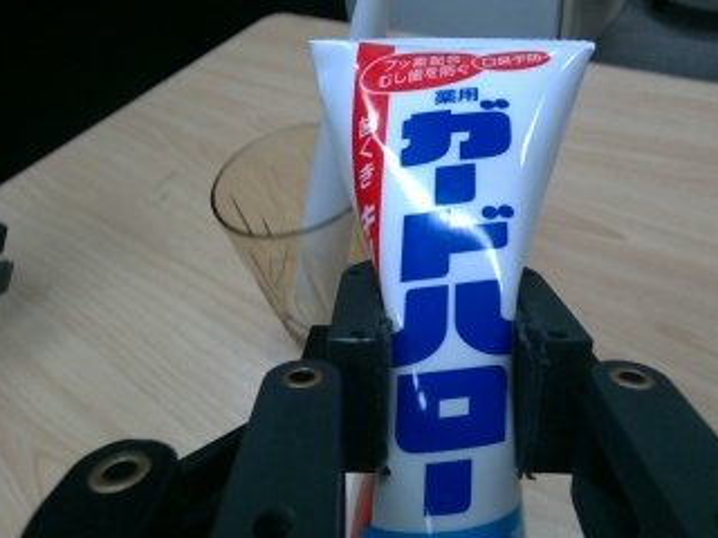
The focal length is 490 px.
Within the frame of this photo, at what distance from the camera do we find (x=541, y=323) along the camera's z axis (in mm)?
77

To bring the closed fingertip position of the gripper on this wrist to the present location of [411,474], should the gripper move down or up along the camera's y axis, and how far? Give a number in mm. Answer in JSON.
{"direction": "down", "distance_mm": 28}

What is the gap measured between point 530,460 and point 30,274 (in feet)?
1.30

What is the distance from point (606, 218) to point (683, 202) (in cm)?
4.9

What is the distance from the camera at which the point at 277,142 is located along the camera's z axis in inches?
9.29

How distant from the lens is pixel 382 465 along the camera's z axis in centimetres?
8.3

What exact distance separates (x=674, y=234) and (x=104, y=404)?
0.34 meters

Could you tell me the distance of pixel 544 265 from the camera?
0.920 ft

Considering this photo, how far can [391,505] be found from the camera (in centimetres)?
8.2

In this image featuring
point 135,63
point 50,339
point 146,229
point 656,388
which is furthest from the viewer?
point 135,63

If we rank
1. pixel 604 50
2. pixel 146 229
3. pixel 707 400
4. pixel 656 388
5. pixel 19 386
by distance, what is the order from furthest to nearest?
pixel 604 50
pixel 146 229
pixel 19 386
pixel 707 400
pixel 656 388

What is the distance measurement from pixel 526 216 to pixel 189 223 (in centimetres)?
32.6

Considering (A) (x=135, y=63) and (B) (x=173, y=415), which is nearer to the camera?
(B) (x=173, y=415)

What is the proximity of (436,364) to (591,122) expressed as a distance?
0.34 m

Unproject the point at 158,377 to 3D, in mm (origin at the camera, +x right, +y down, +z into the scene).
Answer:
(-114, 62, 286)

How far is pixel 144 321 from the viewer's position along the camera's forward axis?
0.32 metres

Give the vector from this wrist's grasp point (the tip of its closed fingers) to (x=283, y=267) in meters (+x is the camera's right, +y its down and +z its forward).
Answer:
(-0.049, -0.007, 0.104)

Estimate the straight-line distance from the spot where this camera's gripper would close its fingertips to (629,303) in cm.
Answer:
19.2

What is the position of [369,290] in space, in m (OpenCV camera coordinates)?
(0.002, 0.004, 0.092)

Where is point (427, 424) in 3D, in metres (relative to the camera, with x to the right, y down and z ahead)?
(0.012, 0.026, 0.082)

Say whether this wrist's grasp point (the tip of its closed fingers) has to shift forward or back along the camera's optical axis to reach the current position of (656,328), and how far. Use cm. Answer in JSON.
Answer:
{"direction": "forward", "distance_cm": 12.9}

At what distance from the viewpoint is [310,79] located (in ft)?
1.58

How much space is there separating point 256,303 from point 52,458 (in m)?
0.13

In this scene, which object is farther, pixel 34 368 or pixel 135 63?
pixel 135 63

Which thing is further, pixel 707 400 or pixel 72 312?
pixel 72 312

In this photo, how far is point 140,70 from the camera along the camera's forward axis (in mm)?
1274

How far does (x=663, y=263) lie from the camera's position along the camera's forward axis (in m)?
0.27
